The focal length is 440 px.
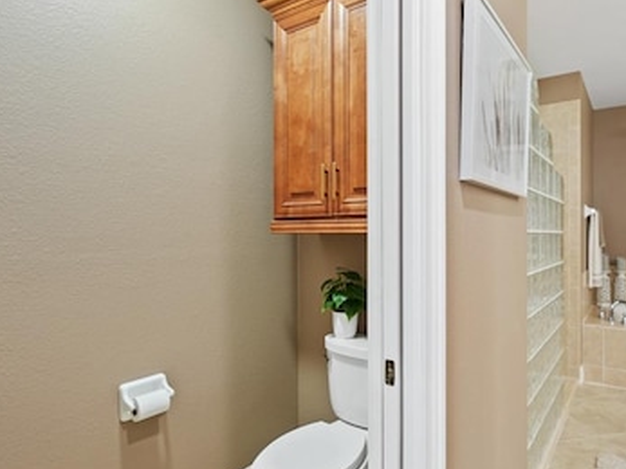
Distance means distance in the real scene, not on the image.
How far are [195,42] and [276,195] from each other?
0.68m

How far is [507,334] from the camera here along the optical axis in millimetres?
1370

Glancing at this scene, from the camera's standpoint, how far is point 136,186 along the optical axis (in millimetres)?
1697

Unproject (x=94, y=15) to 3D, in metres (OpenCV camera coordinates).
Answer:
(-0.69, -0.71, 1.58)

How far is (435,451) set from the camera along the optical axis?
3.04 ft

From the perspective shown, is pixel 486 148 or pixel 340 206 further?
pixel 340 206

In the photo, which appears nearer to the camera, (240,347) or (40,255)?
(40,255)

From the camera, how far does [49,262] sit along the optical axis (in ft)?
4.93

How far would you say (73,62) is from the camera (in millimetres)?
1547

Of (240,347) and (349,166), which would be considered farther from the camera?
(240,347)

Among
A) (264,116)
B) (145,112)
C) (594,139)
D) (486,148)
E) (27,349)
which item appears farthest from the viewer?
(594,139)

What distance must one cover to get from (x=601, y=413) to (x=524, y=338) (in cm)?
162

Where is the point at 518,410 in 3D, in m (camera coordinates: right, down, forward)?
(0.76, 0.64, 1.49)

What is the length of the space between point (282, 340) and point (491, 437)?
3.92 ft

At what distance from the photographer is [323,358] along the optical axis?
2245mm

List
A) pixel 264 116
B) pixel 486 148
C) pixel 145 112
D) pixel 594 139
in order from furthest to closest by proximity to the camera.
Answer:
pixel 594 139, pixel 264 116, pixel 145 112, pixel 486 148

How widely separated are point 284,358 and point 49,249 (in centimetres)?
114

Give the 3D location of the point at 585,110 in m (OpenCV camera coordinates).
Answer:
(2.27, -1.02, 3.32)

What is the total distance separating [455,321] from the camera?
1007 millimetres

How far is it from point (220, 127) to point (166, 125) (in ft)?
0.78

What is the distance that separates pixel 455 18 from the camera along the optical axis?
1.02 metres

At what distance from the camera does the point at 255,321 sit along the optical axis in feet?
6.85

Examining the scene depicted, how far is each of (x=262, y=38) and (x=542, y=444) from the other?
7.74 ft
